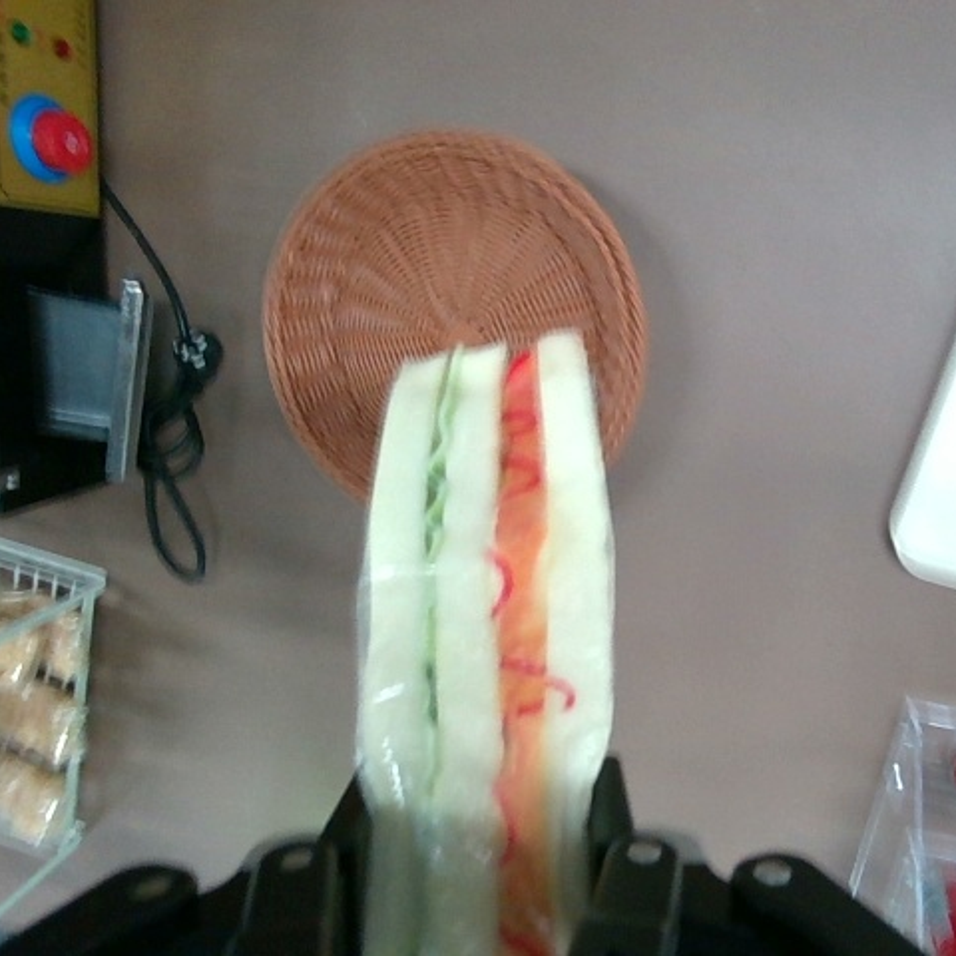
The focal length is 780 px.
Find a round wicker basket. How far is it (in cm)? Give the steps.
Pixel: (457, 301)
Opposite edges: (264, 334), (637, 278)
Size in the image = √((637 − 264)² + (334 − 278)²) = 377 px
Physical size ≈ 28.6 cm
Distance = focal length × physical size ÷ size in the image = 780 × 28.6 ÷ 377 = 59.2 cm
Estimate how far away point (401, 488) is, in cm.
16.9
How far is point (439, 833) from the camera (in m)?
0.134
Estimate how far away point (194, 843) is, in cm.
79.1
